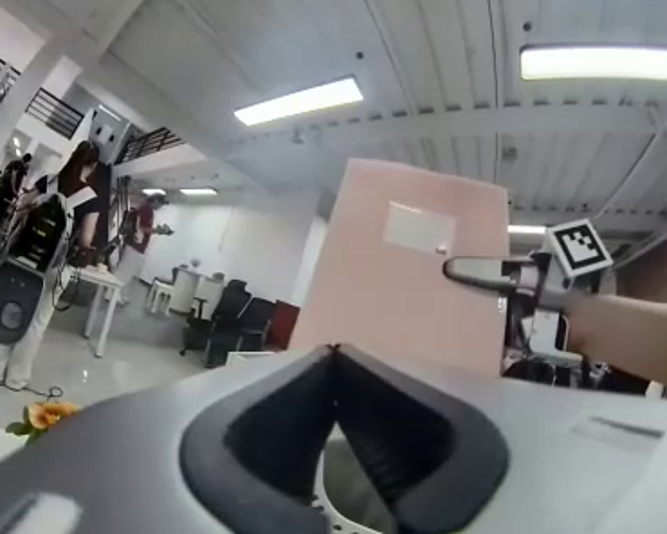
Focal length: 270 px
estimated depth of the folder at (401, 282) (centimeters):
33
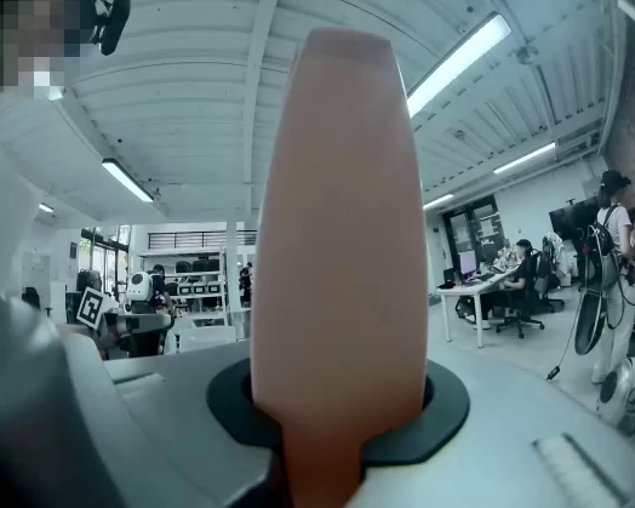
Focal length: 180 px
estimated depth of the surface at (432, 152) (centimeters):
238
